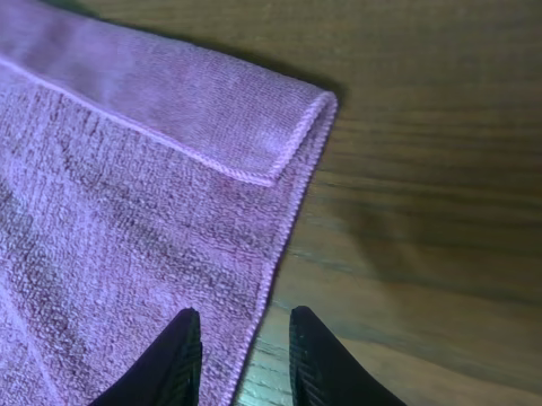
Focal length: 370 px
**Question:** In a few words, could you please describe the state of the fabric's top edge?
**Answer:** Folded over

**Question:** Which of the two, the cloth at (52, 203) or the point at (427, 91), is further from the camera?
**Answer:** cloth at (52, 203)

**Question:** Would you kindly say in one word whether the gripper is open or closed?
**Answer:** Open

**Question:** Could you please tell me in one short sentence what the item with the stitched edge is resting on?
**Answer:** The purple cloth is lying on a wooden surface.

